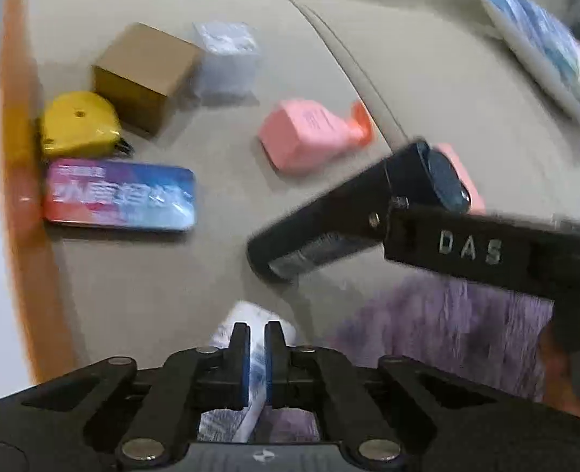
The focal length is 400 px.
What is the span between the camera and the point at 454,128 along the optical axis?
44.7 centimetres

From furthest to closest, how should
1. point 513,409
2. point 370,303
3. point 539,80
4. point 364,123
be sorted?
point 539,80 > point 364,123 > point 370,303 > point 513,409

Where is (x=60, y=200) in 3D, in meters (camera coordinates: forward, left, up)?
(0.232, 0.148, 0.024)

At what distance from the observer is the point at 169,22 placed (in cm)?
38.1

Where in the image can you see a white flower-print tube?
(258, 369)

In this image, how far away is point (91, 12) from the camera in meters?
0.354

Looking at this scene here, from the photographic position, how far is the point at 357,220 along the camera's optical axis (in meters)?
0.197

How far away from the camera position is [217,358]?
10.2cm

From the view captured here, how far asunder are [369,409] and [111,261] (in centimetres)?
21.3

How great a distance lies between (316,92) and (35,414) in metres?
0.381

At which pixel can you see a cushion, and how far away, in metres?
(558,59), 0.532 metres

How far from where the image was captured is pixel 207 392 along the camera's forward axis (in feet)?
0.298

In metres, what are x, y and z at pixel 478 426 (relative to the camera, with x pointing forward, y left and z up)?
(0.063, -0.035, -0.035)

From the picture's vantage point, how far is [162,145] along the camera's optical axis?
295 millimetres

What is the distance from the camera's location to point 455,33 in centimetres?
61.6

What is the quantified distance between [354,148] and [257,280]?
0.159 meters

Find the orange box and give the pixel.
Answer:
[21, 178]

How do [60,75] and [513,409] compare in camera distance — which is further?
[60,75]

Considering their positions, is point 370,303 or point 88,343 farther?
point 370,303

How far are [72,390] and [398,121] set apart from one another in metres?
0.409
